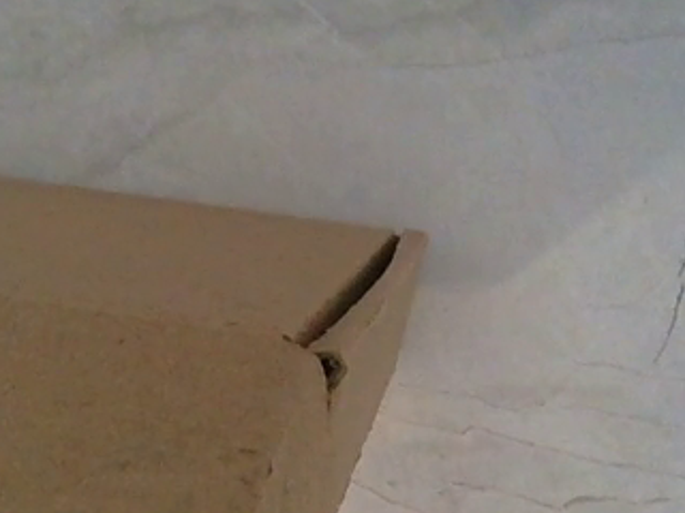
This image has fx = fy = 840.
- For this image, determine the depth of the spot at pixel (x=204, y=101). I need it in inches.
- Roughly 9.9 in
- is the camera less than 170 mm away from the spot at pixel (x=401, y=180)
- No
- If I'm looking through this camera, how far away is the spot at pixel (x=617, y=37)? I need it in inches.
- Roughly 9.6 in
